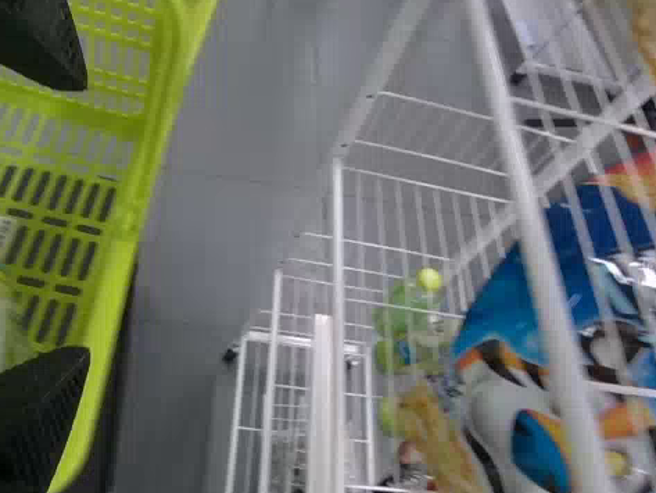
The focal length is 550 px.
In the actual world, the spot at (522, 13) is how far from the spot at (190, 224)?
Going straight from the spot at (522, 13) to the spot at (190, 224) covers 1.61 meters.
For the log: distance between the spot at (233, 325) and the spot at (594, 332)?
The spot at (233, 325) and the spot at (594, 332) sit about 0.98 meters from each other.
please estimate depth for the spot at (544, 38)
The camera depth at the spot at (544, 38) is 2.11 meters.
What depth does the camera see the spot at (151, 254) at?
In this image, the depth of the spot at (151, 254) is roughly 1.27 meters.
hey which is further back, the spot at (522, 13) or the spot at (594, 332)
Of the spot at (522, 13) and the spot at (594, 332), the one farther from the camera is the spot at (522, 13).
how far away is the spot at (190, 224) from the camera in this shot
The range from the camera to the spot at (190, 224) is 1.34 meters.
